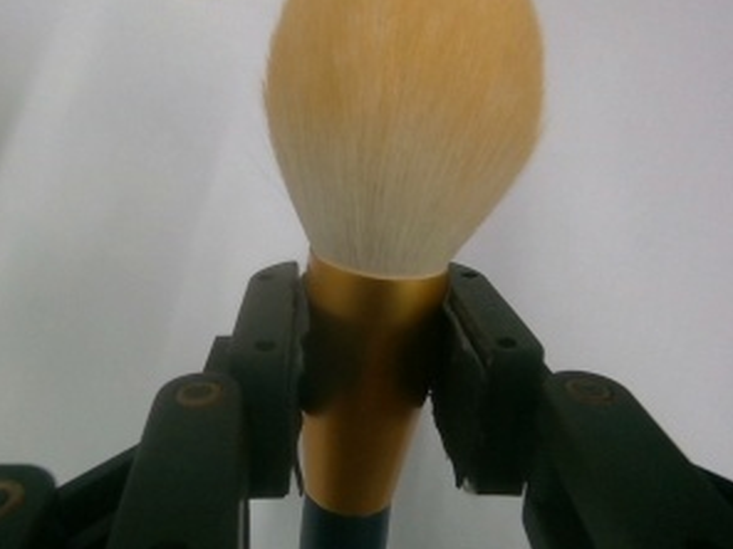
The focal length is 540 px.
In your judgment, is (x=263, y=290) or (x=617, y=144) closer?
(x=263, y=290)

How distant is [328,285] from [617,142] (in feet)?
0.615

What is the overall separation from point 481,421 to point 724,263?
196 mm

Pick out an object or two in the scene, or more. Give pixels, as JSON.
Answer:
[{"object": "fluffy orange-bristled makeup brush", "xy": [402, 134]}]

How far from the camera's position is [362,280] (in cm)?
8.0

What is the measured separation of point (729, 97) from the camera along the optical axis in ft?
0.807

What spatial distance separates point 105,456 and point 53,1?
0.165m

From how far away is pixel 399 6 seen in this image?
0.184 feet

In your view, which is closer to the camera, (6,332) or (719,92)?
(6,332)

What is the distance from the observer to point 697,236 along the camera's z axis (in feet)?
0.735

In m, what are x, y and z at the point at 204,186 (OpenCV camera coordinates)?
(-0.057, -0.031, 0.183)

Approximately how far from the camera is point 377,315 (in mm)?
83

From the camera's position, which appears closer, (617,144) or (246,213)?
(246,213)

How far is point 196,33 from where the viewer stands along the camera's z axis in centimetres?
19.7

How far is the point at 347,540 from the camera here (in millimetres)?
92

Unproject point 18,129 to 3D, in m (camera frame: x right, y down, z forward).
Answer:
(-0.120, -0.050, 0.173)

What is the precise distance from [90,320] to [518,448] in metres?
0.140

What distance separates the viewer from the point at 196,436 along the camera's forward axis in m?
0.060
